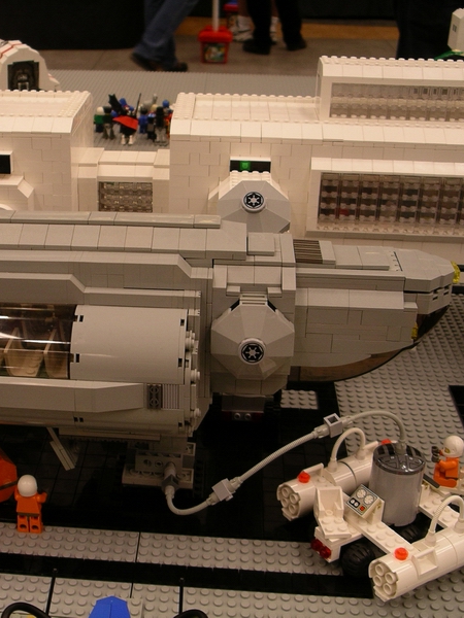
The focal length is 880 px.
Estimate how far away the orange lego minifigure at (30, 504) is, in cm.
57.2
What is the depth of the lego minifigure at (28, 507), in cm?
57.2
